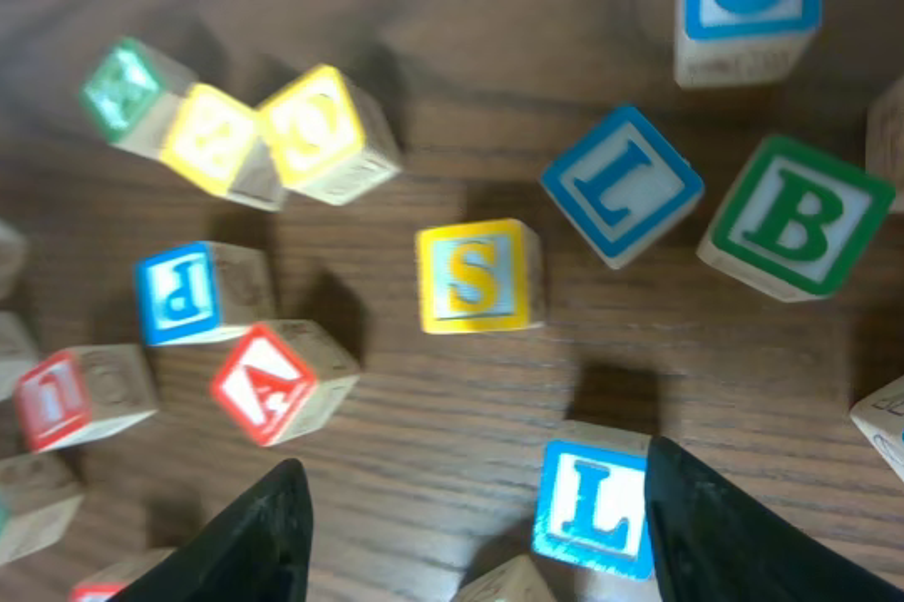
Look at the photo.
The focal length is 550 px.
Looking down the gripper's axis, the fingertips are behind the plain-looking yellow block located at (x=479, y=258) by 69 mm.
